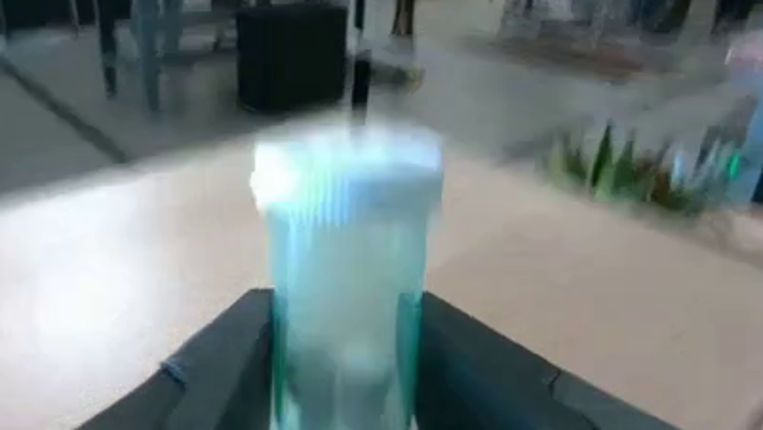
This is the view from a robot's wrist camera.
which way in the cam pic up or down so the jaws face the ribbed white cap

To line up on the ribbed white cap, the camera view shows the gripper should go up.

Tell me how far into the scene the ribbed white cap sits, measured from the camera.

Along the camera's viewing axis, the ribbed white cap is 8.7 centimeters out.

For the ribbed white cap, what's the left/right correction for the gripper?

Compared with the fingertips, the ribbed white cap sits off to the side by 0.3 centimeters left.

